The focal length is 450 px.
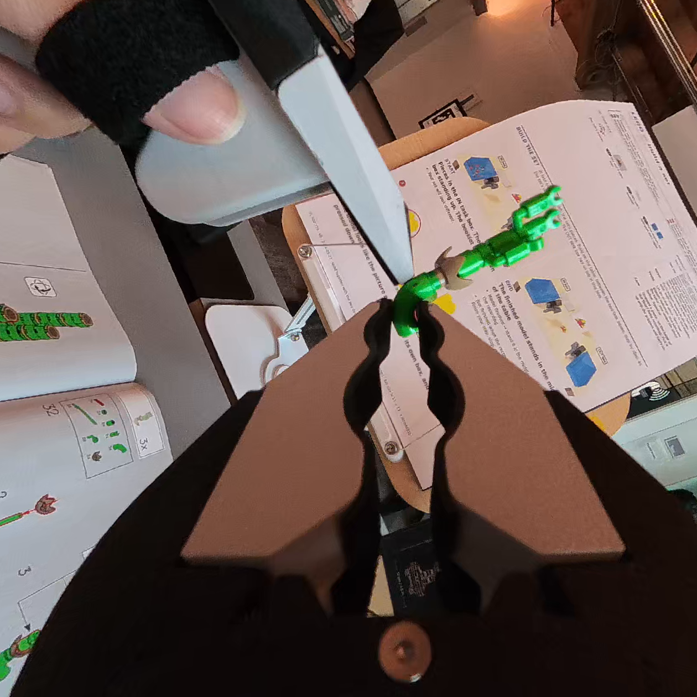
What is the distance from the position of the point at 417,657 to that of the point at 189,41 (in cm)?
12.2

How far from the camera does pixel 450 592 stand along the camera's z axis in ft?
0.978

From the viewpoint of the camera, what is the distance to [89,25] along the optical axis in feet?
0.329

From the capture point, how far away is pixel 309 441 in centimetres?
8.5

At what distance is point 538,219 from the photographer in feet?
0.447

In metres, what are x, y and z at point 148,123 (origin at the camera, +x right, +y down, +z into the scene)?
(-0.047, -0.054, 0.115)

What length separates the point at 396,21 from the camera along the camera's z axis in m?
2.668

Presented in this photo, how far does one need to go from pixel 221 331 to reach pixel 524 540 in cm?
45.5

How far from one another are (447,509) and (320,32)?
271.9 cm

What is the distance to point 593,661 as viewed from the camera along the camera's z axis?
0.151 feet

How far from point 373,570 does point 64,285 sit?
0.313 meters

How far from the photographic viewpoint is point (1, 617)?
0.256 m

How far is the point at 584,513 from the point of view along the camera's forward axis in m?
0.065

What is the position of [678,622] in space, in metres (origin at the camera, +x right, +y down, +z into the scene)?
(0.042, 0.034, 0.051)

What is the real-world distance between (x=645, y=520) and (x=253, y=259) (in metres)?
0.594

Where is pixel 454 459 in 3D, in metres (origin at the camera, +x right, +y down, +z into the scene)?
(0.019, 0.020, 0.077)

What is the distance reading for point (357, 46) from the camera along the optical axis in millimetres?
2729
